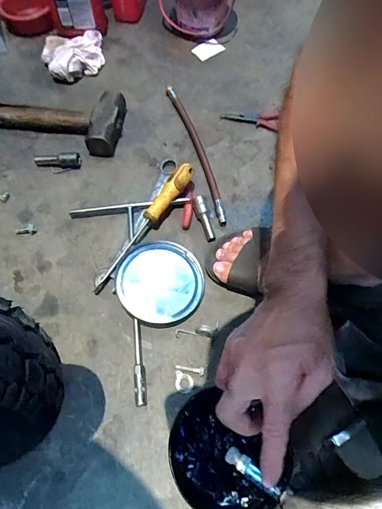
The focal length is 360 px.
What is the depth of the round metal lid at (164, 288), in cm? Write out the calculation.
Edge pixels: (114, 283), (205, 283)
Real span across the view: about 13.3 cm
Span in the image = 205 - 114 = 91 px
Depth = focal length * real span / span in the image = 360 * 13.3 / 91 = 52.6 cm
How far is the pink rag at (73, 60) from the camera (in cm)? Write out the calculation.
Edge pixels: (41, 58), (105, 58)
Real span across the view: about 13.0 cm
Span in the image = 105 - 41 = 64 px
Depth = focal length * real span / span in the image = 360 * 13.0 / 64 = 73.1 cm
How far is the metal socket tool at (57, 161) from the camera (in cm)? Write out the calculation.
Edge pixels: (33, 160), (81, 160)
Real span across the view: about 8.4 cm
Span in the image = 81 - 33 = 48 px
Depth = focal length * real span / span in the image = 360 * 8.4 / 48 = 63.0 cm
